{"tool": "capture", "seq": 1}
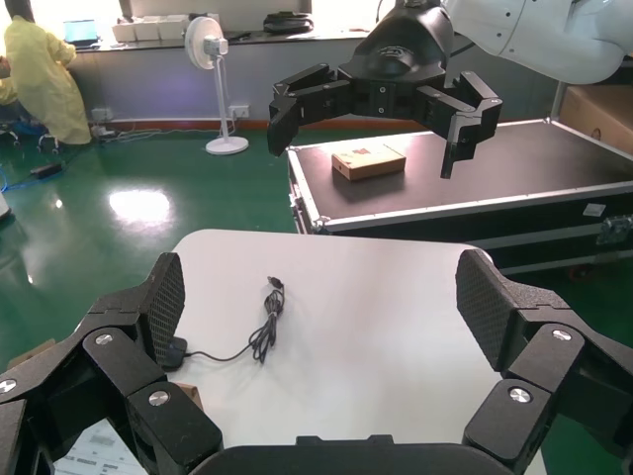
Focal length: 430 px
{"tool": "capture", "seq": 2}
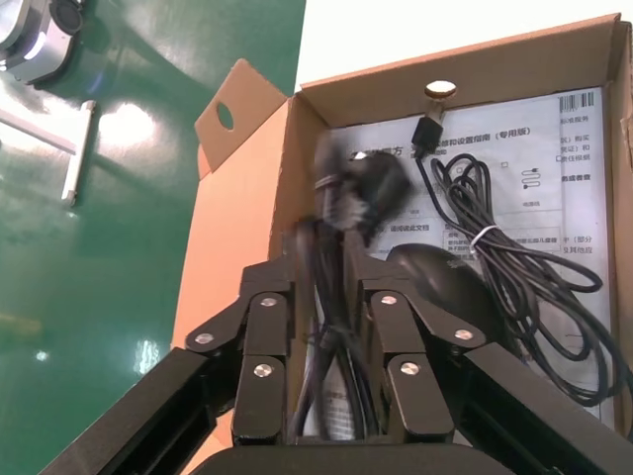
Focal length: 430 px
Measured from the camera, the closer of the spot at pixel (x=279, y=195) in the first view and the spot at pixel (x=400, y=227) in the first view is the spot at pixel (x=400, y=227) in the first view.
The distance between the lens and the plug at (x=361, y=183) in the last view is 28 cm.
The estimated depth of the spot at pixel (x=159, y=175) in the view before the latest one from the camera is 298 cm.
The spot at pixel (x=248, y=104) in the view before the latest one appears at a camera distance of 360 cm.
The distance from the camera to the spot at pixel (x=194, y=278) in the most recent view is 41 cm.
